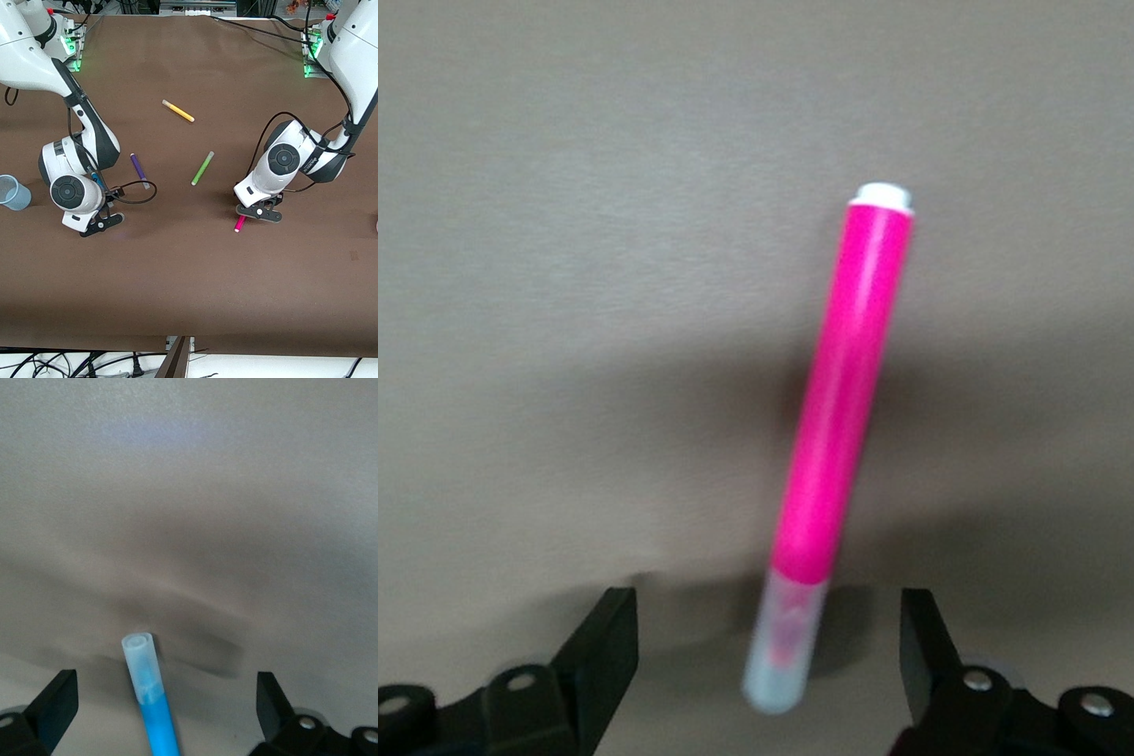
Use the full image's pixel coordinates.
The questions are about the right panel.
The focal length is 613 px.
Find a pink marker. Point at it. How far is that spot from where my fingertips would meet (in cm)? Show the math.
Where the fingertips would meet: at (767, 615), depth: about 16.4 cm
Pink marker: at (842, 434), depth: about 13.8 cm
Ahead = object depth - fingertip depth = 13.8 - 16.4 = -2.6 cm
Right of the fingertips: about 1.8 cm
Down from the fingertips: about -5.1 cm
Straight-line distance = sqrt(ahead^2 + right^2 + down^2) = sqrt((-2.6)^2 + 1.8^2 + (-5.1)^2) = 6.0 cm
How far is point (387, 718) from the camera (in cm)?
9.9
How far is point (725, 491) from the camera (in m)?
0.149
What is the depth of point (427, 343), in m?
0.140
